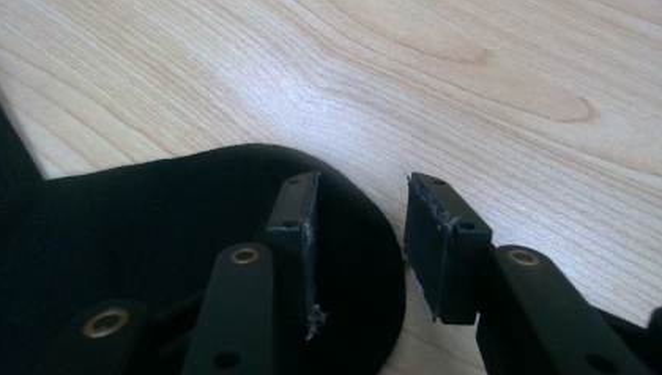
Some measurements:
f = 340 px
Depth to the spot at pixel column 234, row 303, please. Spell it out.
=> six centimetres
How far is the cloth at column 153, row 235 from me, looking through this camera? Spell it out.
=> ten centimetres
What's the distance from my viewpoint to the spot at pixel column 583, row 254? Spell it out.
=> eleven centimetres
